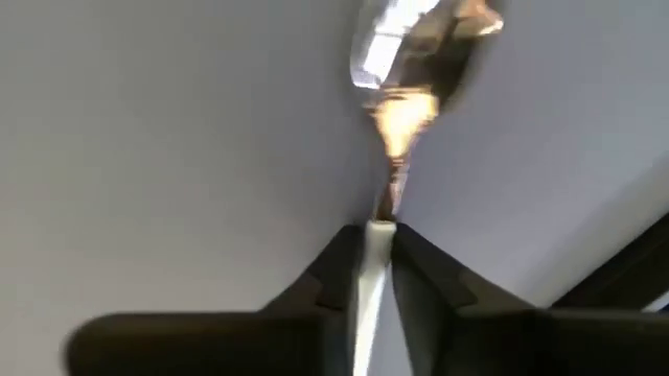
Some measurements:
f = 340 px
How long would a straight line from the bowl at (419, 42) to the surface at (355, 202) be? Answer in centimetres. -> 4.2
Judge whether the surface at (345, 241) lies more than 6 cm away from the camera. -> Yep.
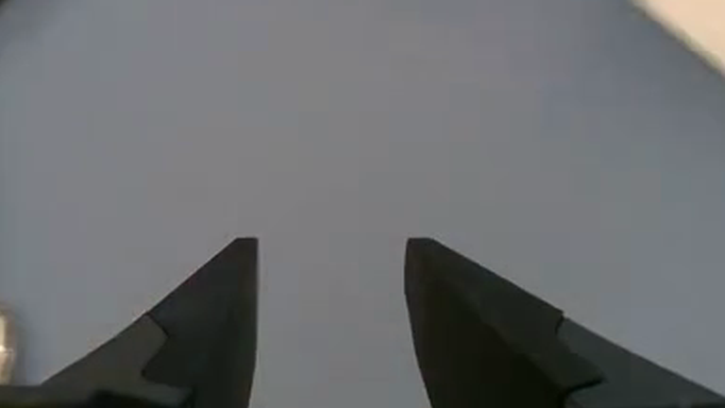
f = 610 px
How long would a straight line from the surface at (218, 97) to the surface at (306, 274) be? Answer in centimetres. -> 8.9
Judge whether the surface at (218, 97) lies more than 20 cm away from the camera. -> Yep.
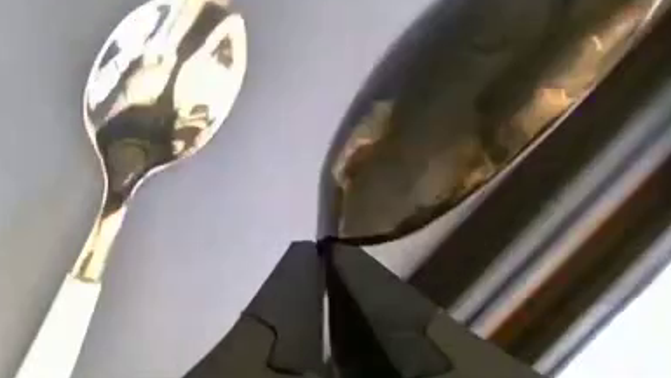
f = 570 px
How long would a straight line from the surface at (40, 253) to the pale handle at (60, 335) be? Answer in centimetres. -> 2.3
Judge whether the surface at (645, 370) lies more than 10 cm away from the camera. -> Yep.
